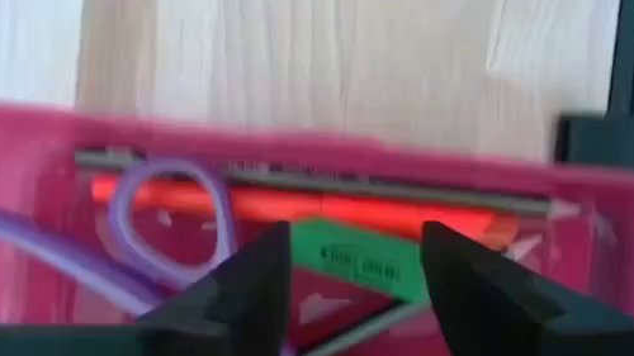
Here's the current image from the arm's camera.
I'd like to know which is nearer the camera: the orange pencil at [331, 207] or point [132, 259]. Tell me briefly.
Pretty sure it's point [132, 259].

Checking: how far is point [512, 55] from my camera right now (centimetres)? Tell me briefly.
About 14.0 centimeters from the camera.

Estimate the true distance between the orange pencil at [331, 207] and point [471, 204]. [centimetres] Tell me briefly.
About 4.7 centimeters.

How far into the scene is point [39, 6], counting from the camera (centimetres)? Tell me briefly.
I'd estimate 14.1 centimeters.

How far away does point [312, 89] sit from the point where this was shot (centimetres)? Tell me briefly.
I'd estimate 14.1 centimeters.

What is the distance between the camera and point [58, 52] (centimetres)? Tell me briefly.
About 14.1 centimeters.

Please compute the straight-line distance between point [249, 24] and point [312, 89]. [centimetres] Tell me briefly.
They're about 3.1 centimeters apart.

